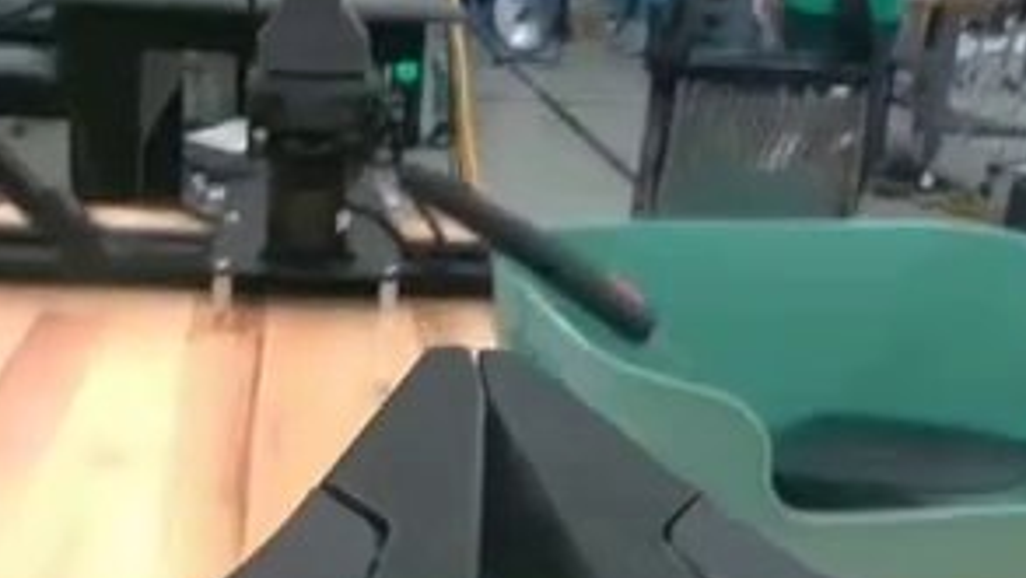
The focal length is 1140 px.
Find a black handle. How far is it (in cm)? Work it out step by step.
Position in the image: (442, 194)
Edge pixels: (407, 166), (652, 329)
Apparent span = √((652 - 407)² + (329 - 166)²) = 294 px
True span ≈ 11.8 cm
Distance = focal length × true span / apparent span = 1140 × 11.8 / 294 = 45.8 cm
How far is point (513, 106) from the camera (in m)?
5.860
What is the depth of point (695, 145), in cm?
61.8
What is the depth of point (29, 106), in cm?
120.3
